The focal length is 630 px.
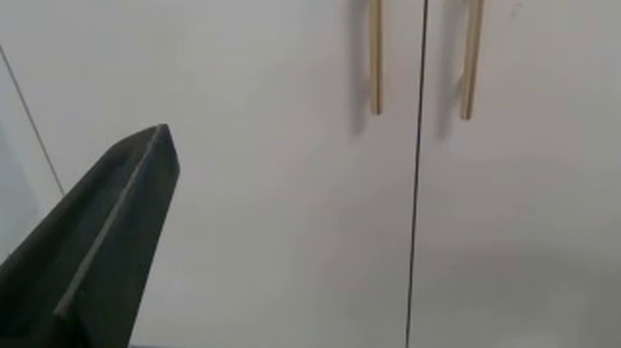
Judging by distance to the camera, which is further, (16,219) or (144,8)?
(16,219)

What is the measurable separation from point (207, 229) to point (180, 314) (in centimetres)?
17.8

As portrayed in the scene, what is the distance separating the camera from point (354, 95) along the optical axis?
0.588m

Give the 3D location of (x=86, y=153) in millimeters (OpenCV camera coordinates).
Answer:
(-238, -21, 683)

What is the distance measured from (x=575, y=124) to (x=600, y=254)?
7.48 inches

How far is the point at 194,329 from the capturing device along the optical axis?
0.872 meters

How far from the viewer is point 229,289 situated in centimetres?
80.4

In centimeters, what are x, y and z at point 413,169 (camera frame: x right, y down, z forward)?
(10.6, -0.4, 63.7)

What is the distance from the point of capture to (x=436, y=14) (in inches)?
20.58

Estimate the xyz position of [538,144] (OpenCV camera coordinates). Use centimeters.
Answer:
(22.3, -2.9, 59.3)

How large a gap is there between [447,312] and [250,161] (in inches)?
12.84

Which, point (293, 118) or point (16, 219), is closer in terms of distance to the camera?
point (293, 118)

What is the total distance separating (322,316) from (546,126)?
393mm

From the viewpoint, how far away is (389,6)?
526 mm

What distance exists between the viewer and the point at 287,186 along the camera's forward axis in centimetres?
67.7

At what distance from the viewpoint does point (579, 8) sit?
49.9cm

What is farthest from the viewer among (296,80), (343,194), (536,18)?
(343,194)

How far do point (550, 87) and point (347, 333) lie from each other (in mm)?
441

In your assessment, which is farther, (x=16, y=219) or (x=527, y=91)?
(x=16, y=219)

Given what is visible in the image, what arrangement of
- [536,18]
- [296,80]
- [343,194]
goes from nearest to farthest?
[536,18]
[296,80]
[343,194]

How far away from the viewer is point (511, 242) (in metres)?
0.685

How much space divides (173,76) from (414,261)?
13.52 inches

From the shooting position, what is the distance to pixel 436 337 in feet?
2.680
